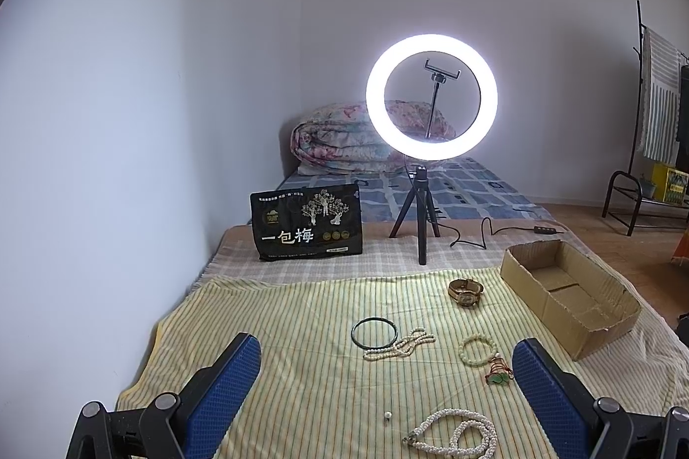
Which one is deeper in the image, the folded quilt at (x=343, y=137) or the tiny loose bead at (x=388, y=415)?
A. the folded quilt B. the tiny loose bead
A.
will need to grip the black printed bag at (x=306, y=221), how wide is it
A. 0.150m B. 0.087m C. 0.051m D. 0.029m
A.
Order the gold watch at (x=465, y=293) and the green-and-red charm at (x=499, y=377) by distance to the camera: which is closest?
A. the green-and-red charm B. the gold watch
A.
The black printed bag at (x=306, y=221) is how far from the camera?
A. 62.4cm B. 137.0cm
A.
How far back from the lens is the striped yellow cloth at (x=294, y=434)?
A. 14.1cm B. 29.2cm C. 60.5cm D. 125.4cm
B.
